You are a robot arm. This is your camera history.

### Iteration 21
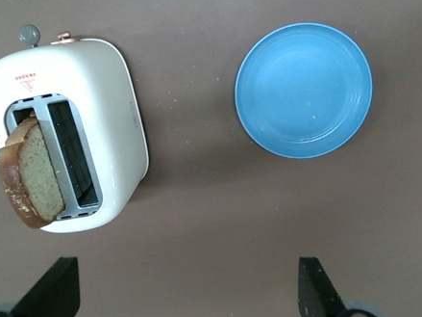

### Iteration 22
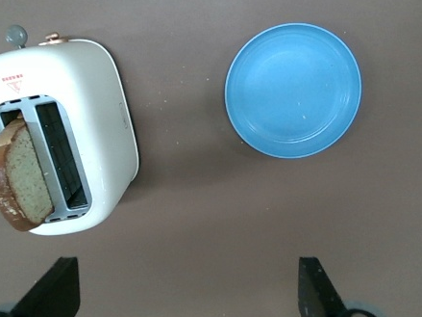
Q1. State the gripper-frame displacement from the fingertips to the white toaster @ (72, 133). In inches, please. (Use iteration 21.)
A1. 6.5 left, 0.9 up, 11.8 forward

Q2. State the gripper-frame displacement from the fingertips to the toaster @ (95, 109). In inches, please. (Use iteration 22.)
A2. 5.0 left, 2.2 up, 10.8 forward


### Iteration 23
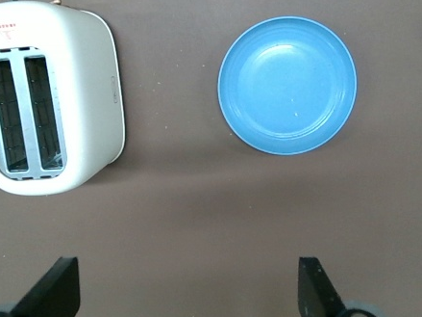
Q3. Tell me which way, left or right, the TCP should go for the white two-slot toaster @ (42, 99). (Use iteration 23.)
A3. left

